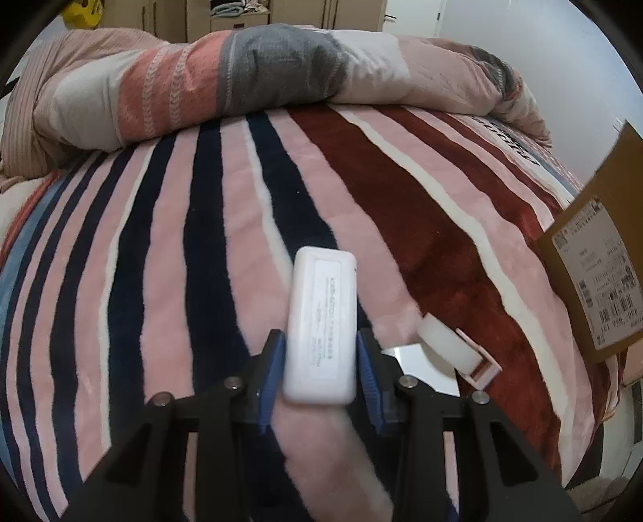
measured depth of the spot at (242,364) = 0.117 metres.
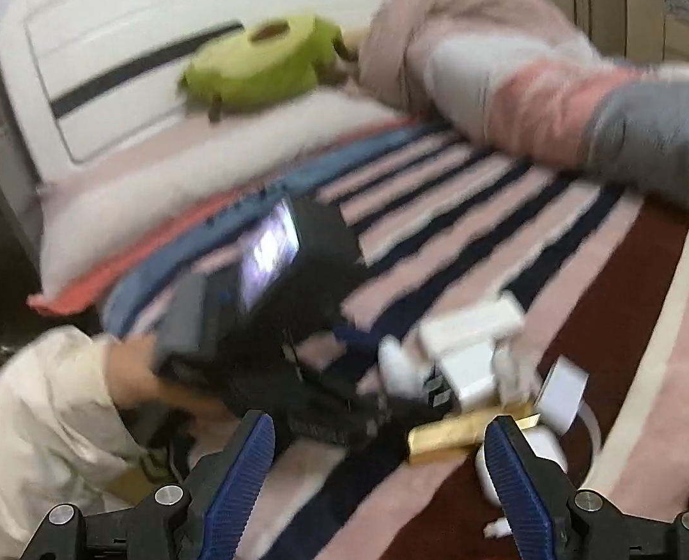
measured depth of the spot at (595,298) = 0.300 metres.
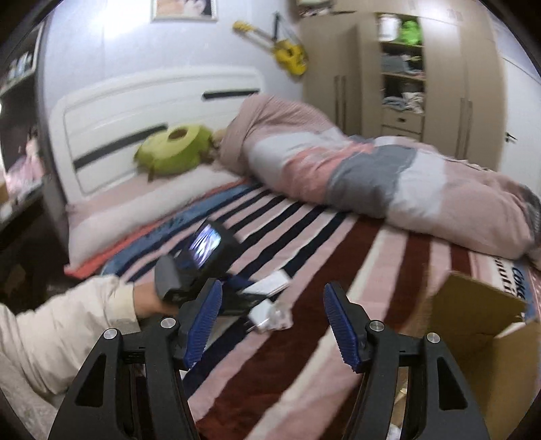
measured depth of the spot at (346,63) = 1.435 metres.
